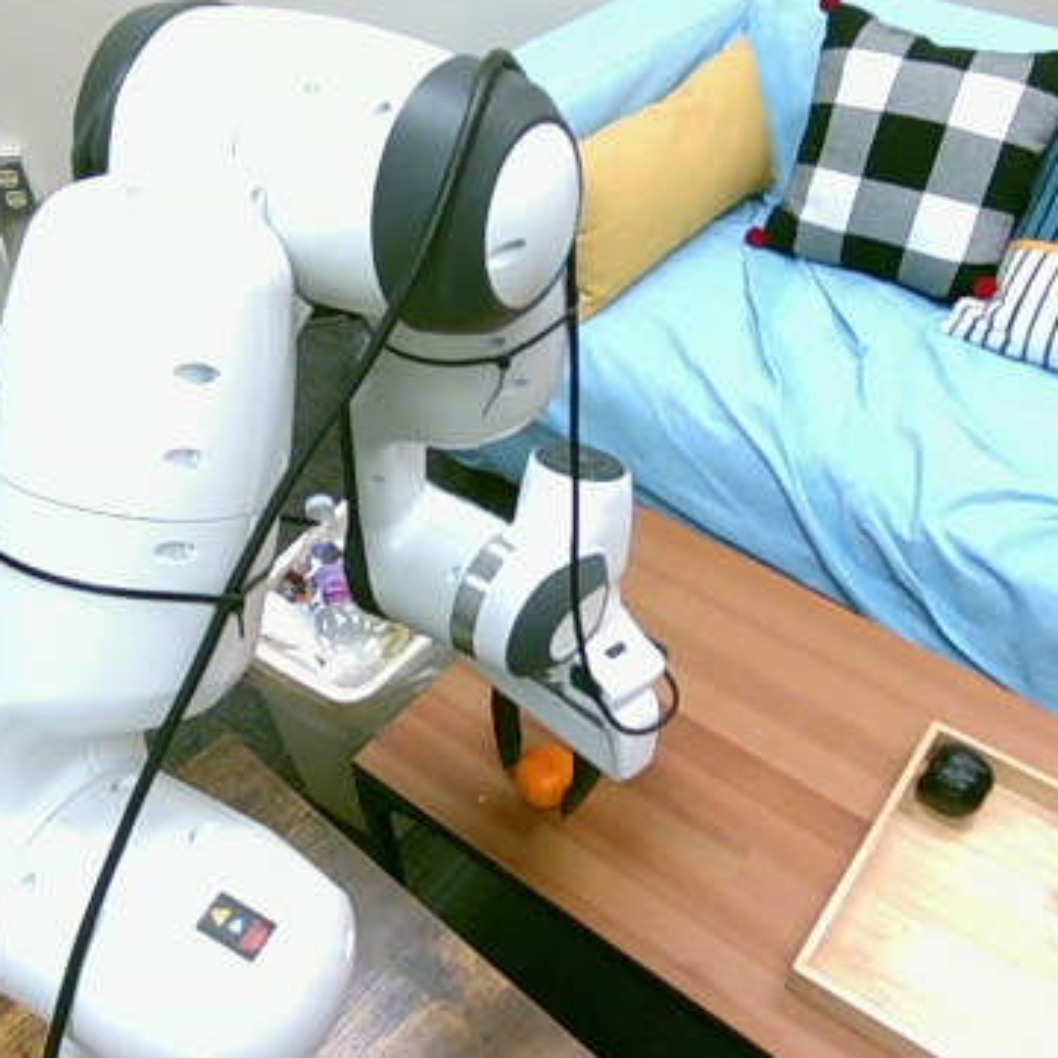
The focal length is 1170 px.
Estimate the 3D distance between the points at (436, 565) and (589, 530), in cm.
11.1
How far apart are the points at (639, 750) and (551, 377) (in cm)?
39.9
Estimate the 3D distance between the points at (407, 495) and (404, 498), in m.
0.003
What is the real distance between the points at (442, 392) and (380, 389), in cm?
6.9
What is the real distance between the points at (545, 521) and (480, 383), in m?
0.214
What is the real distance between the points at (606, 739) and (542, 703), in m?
0.074
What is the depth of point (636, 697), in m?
0.908
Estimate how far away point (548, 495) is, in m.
0.820
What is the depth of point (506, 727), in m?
1.040
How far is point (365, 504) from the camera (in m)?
0.779
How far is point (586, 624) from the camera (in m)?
0.816
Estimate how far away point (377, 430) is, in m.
0.709
